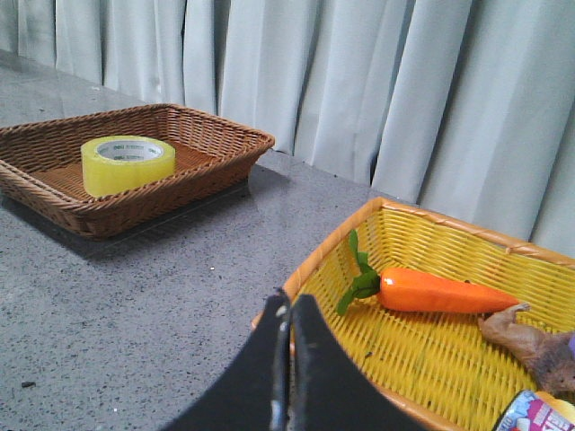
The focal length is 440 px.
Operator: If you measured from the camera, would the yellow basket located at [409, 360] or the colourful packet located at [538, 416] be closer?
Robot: The colourful packet
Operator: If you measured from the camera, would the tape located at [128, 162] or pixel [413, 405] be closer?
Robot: Pixel [413, 405]
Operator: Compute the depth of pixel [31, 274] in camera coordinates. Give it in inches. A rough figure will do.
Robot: About 16 in
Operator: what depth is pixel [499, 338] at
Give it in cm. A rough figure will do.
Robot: About 39 cm
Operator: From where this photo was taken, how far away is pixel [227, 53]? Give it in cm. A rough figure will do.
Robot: About 80 cm
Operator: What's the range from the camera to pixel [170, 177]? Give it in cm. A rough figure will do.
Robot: About 49 cm
